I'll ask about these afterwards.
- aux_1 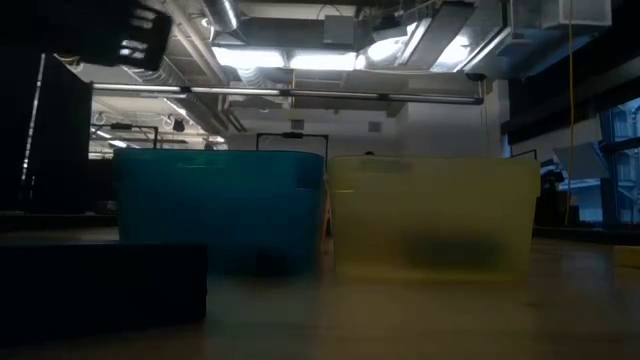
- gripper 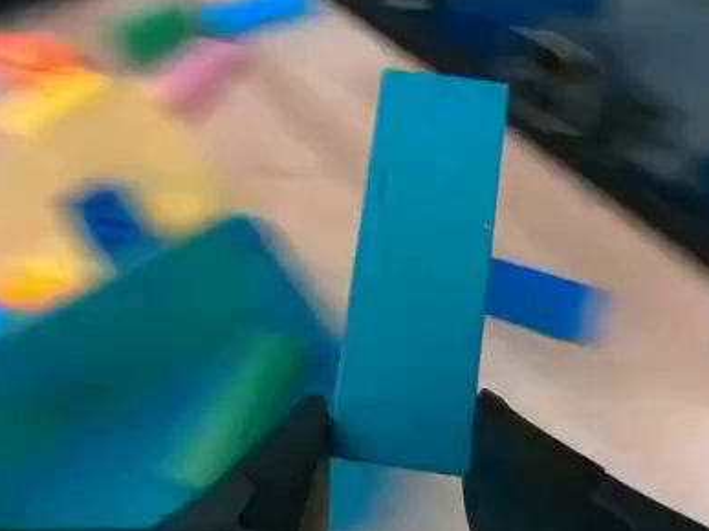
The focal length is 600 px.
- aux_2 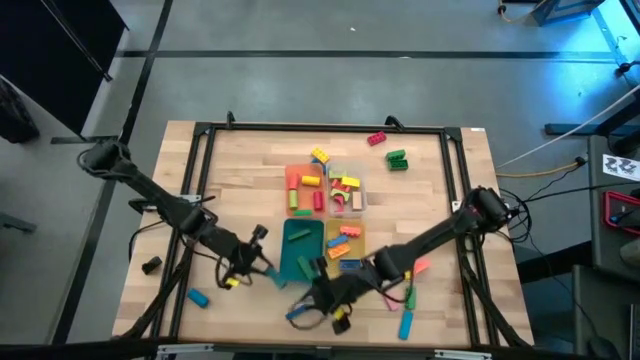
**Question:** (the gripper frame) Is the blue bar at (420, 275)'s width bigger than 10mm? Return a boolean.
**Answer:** true

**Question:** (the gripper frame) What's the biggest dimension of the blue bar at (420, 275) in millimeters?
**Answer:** 67

